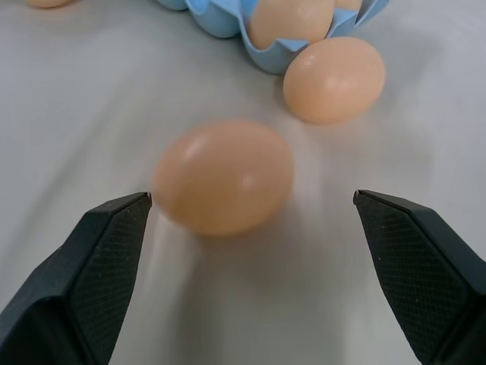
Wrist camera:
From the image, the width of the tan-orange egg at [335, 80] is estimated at 5 cm.
